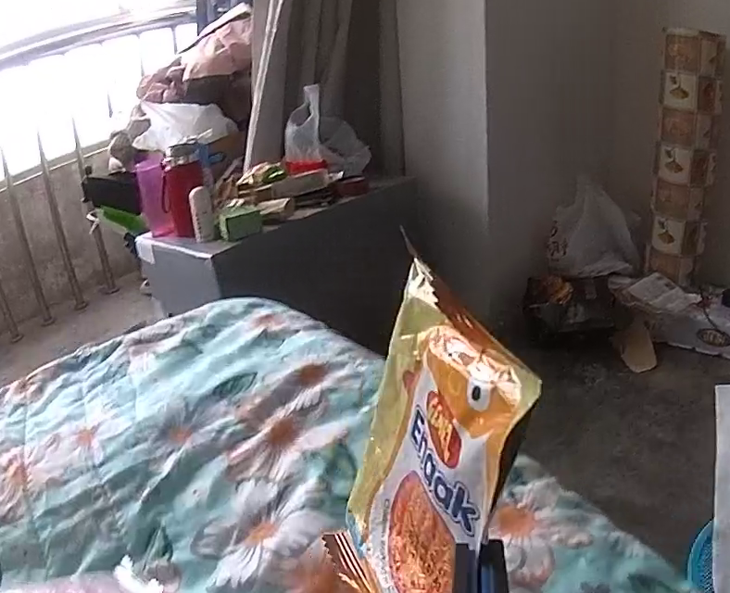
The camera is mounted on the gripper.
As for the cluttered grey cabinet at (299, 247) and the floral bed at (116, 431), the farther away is the cluttered grey cabinet.
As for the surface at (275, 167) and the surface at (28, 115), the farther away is the surface at (28, 115).
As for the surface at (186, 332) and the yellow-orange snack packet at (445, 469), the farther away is the surface at (186, 332).
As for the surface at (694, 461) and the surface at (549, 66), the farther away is the surface at (549, 66).
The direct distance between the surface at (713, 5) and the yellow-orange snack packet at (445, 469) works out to 166.7 centimetres.
